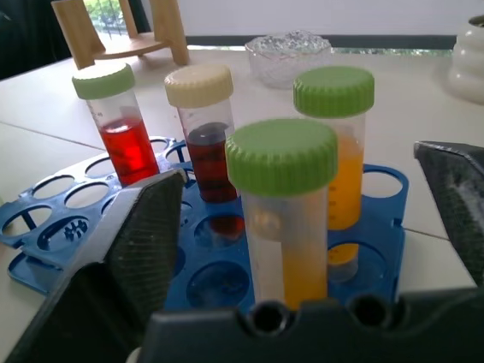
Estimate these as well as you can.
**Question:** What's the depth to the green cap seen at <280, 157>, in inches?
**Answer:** 3.6 in

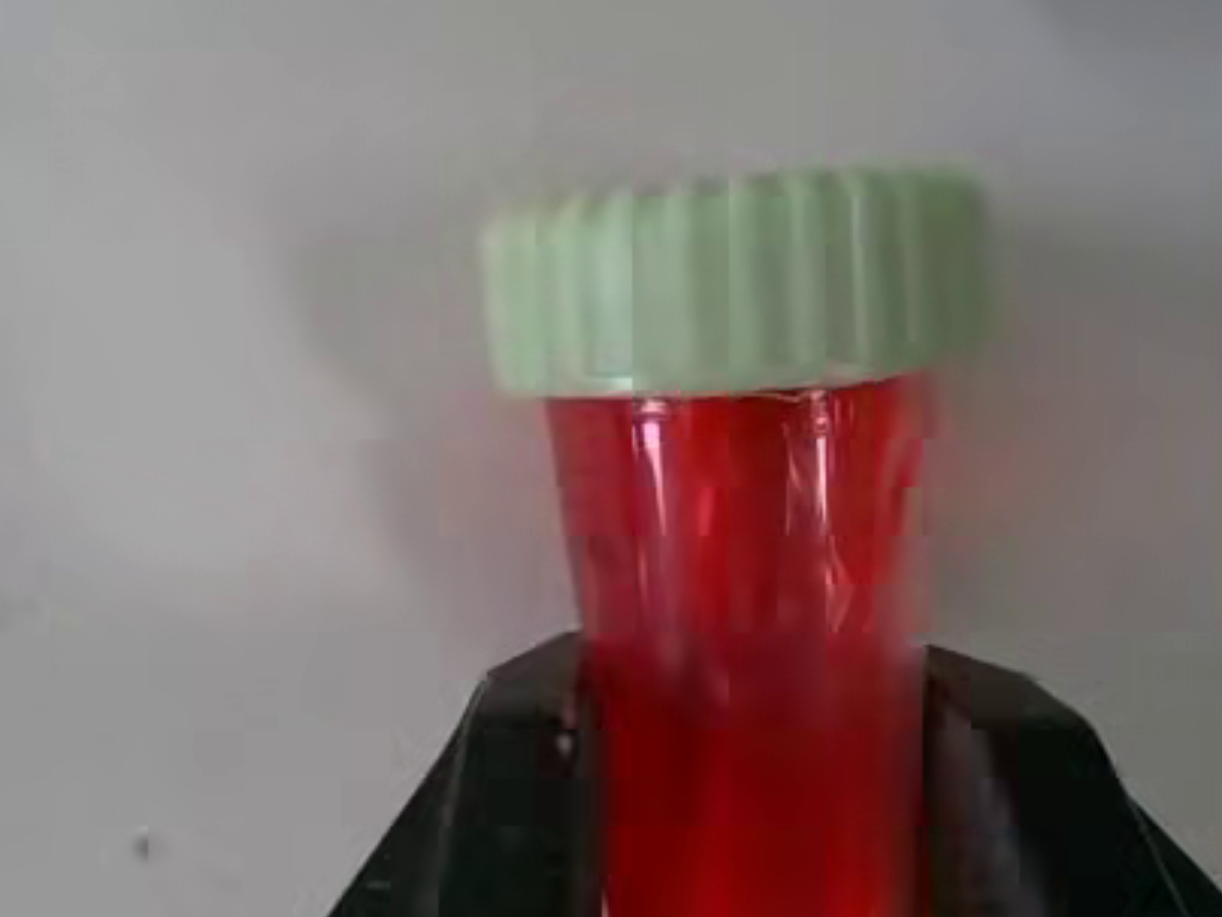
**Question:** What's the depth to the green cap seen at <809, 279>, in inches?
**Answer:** 2.9 in

